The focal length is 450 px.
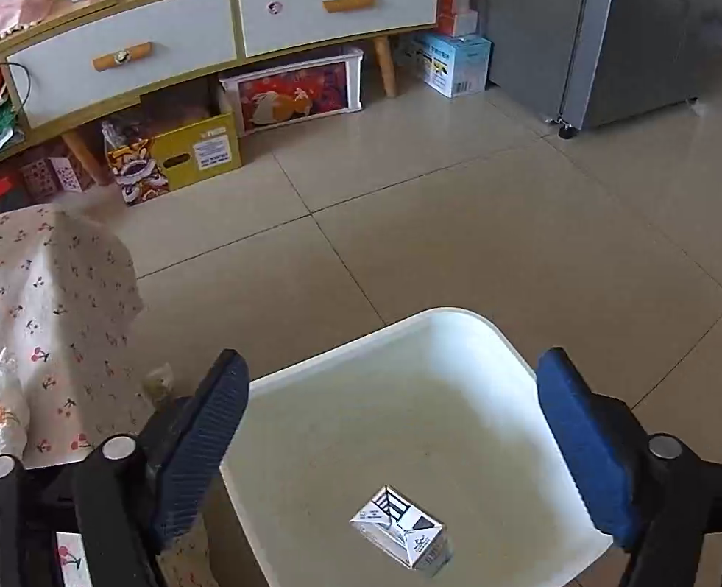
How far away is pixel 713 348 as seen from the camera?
59.1cm

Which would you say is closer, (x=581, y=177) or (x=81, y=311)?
(x=81, y=311)

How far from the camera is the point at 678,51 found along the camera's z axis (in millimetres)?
889

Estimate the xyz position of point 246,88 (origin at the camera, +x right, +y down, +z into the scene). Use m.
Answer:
(-0.263, -0.451, 0.920)

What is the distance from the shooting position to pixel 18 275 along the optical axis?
31.6 cm

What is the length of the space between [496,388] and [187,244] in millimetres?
627

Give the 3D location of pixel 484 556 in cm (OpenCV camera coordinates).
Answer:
(11.8, 27.2, 39.5)

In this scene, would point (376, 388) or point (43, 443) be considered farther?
point (376, 388)

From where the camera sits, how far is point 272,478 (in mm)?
357

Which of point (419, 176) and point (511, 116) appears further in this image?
point (511, 116)

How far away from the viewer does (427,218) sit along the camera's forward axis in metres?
0.813

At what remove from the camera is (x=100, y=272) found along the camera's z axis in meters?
0.458

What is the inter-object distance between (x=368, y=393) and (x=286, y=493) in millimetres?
130

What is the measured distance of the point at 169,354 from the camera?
0.638 m

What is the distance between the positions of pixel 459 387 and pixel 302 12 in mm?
805

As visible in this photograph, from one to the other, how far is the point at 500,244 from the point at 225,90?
66.9 cm

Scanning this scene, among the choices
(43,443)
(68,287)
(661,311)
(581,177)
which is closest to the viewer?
(43,443)

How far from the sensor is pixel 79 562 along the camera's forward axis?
0.183 m

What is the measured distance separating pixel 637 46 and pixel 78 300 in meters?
1.162

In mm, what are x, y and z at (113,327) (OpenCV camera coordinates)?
(-261, 42, 429)

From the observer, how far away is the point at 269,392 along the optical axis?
1.030 ft

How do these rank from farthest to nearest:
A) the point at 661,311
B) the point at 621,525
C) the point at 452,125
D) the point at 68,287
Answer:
the point at 452,125
the point at 661,311
the point at 68,287
the point at 621,525

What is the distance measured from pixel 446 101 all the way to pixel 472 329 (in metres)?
0.928
